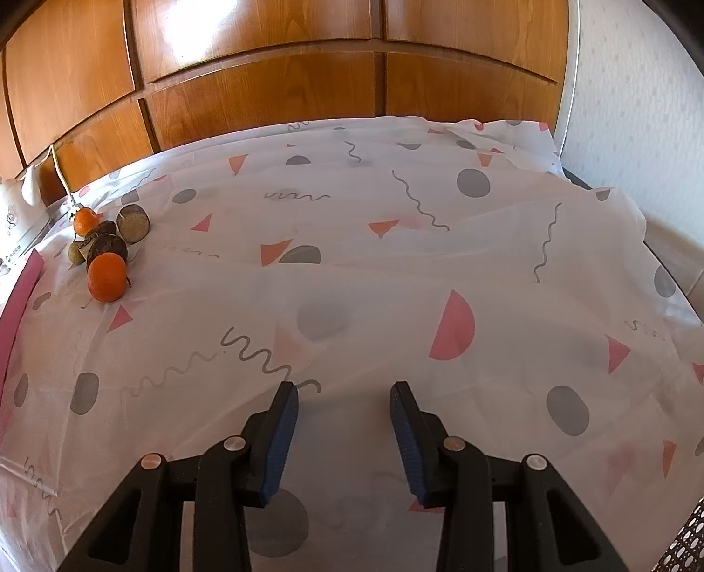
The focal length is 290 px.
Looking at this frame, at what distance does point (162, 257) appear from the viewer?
208 mm

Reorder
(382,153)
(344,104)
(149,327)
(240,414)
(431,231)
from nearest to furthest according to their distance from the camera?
(240,414), (149,327), (431,231), (382,153), (344,104)

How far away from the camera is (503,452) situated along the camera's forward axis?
0.097 meters

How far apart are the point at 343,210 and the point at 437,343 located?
14.7cm

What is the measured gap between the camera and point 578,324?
14.3cm

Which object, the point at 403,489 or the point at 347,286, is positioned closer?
the point at 403,489

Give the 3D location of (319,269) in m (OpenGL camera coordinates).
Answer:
(-0.021, 0.011, -0.184)

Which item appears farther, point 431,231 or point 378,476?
point 431,231

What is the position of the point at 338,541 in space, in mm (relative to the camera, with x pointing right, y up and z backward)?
(-4, -94, -74)

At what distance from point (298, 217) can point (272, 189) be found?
0.070 metres

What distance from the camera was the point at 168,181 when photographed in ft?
0.950

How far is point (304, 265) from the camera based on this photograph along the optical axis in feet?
0.618

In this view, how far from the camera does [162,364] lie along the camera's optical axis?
134 millimetres

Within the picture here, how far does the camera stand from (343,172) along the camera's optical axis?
292mm

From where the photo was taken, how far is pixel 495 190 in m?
0.217

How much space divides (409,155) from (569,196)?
18.1 cm

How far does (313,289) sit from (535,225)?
17.8 cm

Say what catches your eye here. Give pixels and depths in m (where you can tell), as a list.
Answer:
- patterned cloth (396, 277): 0.173 m
- white teapot (10, 216)
